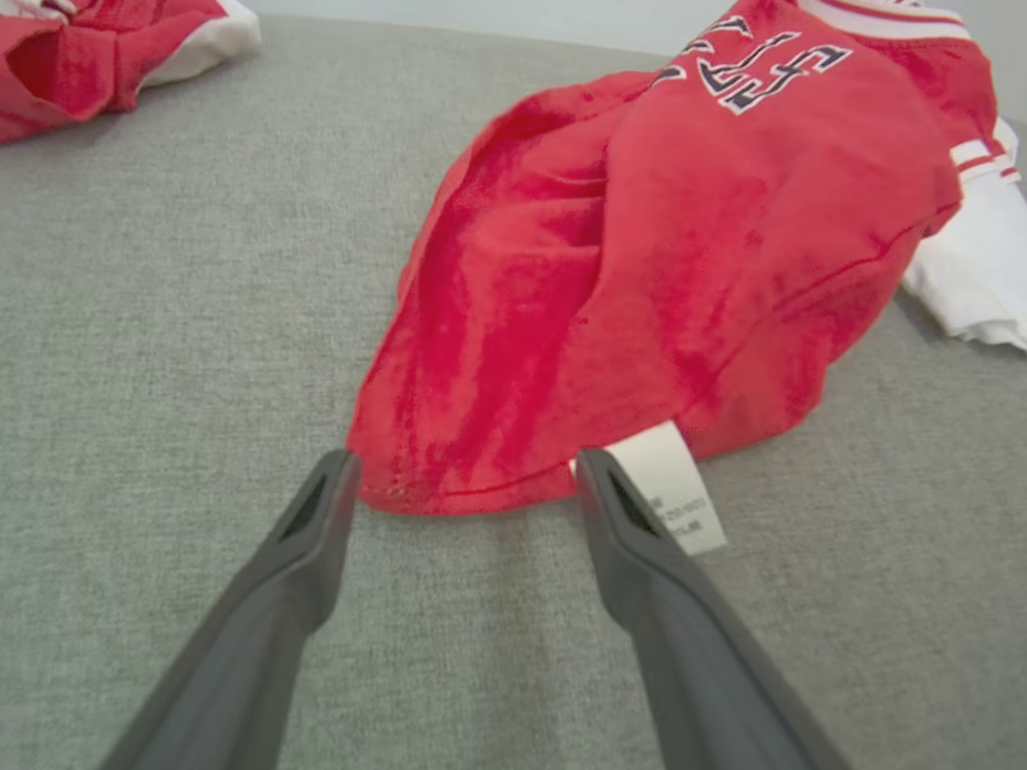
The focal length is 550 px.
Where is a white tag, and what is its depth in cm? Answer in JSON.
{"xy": [675, 488], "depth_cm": 11.7}
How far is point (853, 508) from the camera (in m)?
0.14
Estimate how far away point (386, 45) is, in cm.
26.4
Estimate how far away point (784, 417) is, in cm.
14.0
